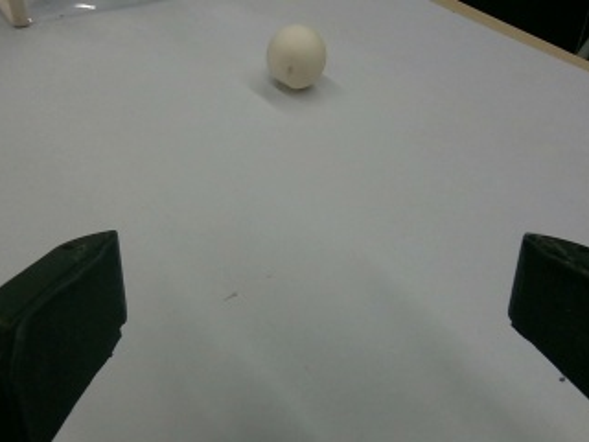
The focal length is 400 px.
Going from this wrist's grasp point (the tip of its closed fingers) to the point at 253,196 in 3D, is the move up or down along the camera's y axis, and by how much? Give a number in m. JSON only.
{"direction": "up", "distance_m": 0.021}

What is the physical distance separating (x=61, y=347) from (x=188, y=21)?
12.53 inches

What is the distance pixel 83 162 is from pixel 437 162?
0.200m

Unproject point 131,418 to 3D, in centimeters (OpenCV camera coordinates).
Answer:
(-5.4, 6.6, 13.1)

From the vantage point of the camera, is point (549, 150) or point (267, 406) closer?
point (267, 406)

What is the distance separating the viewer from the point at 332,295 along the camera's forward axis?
17.4cm

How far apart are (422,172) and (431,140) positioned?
1.32 inches

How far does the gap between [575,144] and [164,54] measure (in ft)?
0.967

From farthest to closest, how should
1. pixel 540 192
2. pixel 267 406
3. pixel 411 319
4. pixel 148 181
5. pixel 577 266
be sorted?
1. pixel 540 192
2. pixel 148 181
3. pixel 411 319
4. pixel 267 406
5. pixel 577 266

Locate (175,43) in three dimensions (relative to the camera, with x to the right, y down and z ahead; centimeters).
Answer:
(-8.9, -13.2, 29.4)

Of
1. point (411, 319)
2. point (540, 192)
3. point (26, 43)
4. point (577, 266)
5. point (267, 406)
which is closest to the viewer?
point (577, 266)

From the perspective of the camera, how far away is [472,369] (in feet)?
0.534

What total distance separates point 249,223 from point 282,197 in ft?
0.081

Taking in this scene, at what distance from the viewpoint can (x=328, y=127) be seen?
0.251 m

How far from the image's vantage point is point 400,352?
0.162 metres

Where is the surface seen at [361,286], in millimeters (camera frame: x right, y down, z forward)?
(30, 29, 180)

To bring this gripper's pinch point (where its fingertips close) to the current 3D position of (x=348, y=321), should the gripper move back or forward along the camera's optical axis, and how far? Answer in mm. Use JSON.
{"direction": "forward", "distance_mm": 55}

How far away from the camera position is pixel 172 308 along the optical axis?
0.158 meters

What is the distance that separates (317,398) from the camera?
14.5 cm

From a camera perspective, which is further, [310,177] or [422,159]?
[422,159]

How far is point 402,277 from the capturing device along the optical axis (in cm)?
18.7

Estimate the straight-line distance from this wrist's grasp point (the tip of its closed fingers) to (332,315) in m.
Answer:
0.064

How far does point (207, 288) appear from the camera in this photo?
0.166m

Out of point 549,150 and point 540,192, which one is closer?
point 540,192

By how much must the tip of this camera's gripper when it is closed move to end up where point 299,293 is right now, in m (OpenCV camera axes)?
(-0.004, 0.023, 0.059)

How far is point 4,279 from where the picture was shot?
154mm

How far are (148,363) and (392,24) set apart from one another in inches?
14.00
